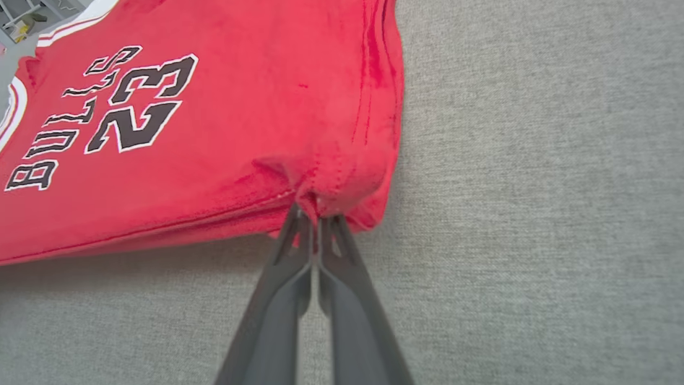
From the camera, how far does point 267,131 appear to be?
18.5 centimetres

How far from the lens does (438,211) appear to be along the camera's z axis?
0.16 metres

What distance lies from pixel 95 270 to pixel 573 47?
0.938 ft

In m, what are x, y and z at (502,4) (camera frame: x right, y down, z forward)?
(0.083, -0.098, 0.188)

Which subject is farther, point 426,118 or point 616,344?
point 426,118

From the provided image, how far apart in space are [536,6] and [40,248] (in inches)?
11.66

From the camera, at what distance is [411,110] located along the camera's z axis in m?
0.18

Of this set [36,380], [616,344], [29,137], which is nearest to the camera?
[616,344]

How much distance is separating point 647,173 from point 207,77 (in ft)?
0.76

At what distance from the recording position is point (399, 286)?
0.15m

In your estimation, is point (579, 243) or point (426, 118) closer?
point (579, 243)

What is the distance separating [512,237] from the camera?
0.14 m

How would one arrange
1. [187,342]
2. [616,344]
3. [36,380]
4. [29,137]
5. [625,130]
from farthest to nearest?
[29,137]
[36,380]
[187,342]
[625,130]
[616,344]

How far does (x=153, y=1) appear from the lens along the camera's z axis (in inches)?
12.50

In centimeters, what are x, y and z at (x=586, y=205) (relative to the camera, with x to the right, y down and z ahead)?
(9.1, 0.5, 14.2)

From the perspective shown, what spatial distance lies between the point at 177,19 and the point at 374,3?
0.603 ft

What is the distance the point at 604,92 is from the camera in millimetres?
155

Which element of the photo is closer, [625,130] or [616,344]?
[616,344]

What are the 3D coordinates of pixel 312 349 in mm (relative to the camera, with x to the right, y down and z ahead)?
(-13, 67, 152)

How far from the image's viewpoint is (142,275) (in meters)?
0.19

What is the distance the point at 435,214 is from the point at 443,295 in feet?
0.11

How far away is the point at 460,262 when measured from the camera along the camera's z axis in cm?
14.8

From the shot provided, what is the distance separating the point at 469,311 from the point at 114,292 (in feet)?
0.62
